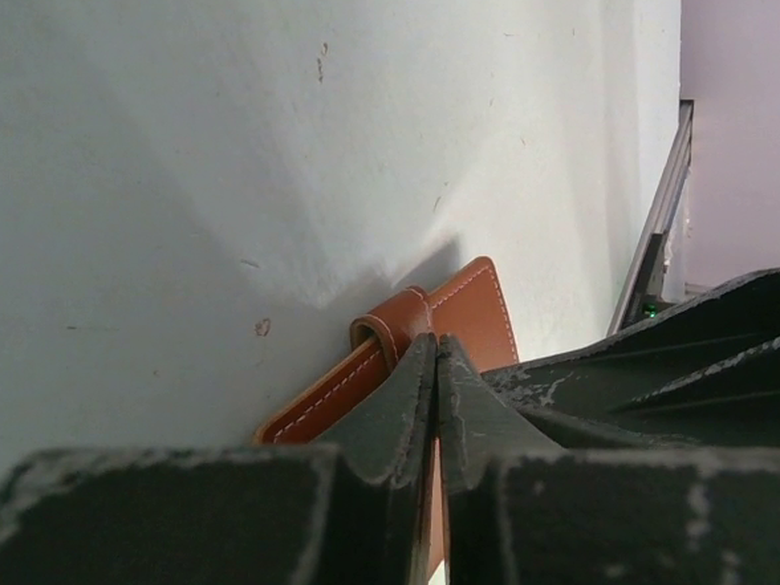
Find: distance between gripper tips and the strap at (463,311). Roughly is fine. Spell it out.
Three centimetres

